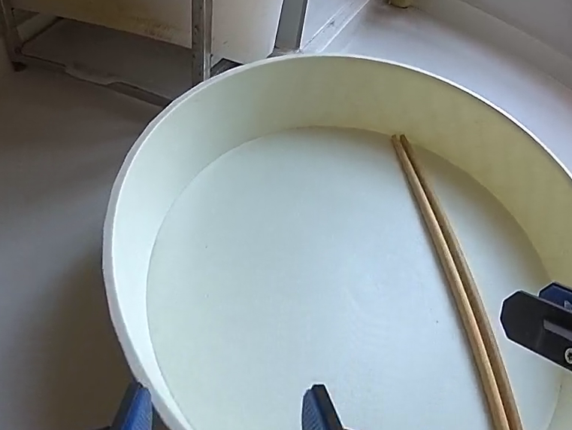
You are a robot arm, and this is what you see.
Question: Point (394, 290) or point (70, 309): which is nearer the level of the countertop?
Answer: point (70, 309)

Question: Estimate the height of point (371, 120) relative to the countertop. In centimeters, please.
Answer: 3.5

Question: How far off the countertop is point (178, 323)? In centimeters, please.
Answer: 2.5

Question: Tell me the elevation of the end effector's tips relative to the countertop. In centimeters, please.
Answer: 10.7

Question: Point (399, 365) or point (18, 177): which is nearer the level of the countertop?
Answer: point (18, 177)

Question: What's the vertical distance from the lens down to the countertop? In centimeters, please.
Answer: 23.7

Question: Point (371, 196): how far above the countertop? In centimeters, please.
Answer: 2.6

